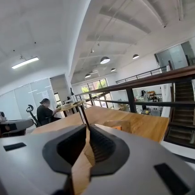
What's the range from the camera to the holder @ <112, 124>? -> about 0.35 m
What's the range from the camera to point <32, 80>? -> about 2.63 m
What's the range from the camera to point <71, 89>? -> about 2.01 m
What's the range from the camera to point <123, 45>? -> about 4.42 m
